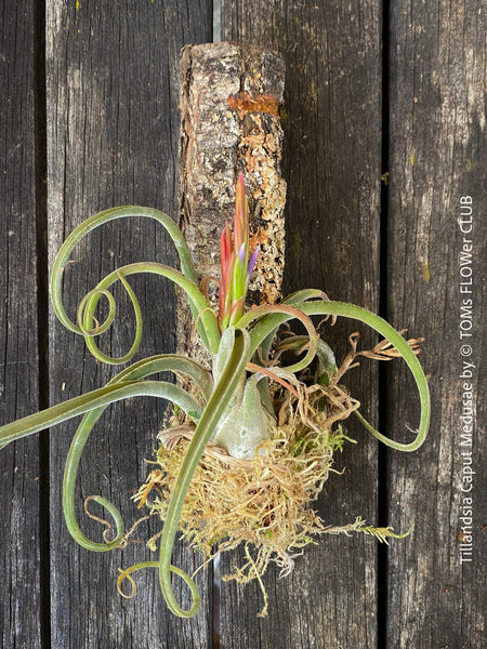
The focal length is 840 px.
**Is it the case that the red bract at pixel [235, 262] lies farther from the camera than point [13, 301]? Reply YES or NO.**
NO

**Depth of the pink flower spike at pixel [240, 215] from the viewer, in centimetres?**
39.6

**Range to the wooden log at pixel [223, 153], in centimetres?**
43.4

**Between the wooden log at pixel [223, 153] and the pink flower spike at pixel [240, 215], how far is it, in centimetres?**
5.4

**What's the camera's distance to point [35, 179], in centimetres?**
51.4

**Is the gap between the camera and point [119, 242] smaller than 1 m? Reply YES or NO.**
YES

